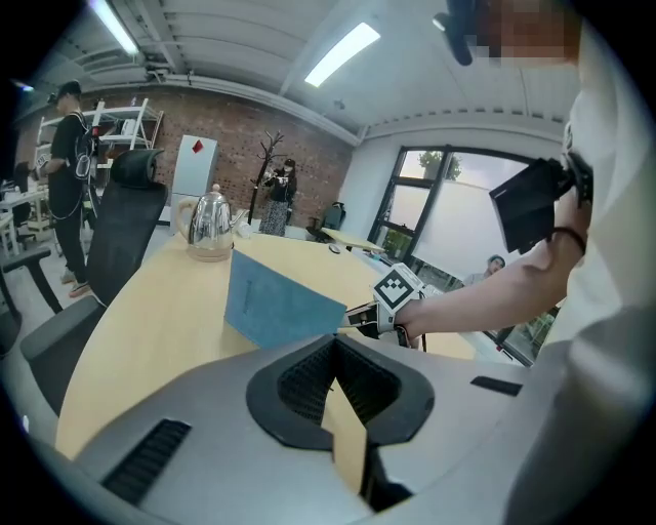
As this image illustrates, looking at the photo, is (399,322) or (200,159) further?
(200,159)

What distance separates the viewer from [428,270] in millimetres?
2030

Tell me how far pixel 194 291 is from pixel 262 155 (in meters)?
3.12

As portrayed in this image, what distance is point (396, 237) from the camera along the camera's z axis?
2576 mm

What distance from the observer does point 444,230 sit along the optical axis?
6.103ft

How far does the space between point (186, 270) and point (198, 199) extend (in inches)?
8.85

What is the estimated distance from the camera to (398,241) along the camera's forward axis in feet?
8.33

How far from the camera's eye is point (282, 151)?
2.55 metres

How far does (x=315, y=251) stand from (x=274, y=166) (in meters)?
2.71

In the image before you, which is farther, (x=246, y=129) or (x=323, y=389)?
(x=246, y=129)

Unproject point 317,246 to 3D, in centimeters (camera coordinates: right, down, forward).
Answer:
(-8.4, -9.0, 94.9)

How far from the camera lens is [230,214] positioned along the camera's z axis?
45.6 centimetres

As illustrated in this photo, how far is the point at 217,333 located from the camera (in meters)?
0.23

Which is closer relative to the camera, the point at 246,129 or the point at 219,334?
the point at 219,334

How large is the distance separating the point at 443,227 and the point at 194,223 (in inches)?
99.29

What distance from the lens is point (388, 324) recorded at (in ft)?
0.81

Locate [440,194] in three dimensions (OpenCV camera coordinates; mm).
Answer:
(1614, -990, 1909)

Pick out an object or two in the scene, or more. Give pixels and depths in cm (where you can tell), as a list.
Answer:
- steel kettle (210, 225): 40.4 cm
- white panel (196, 164)
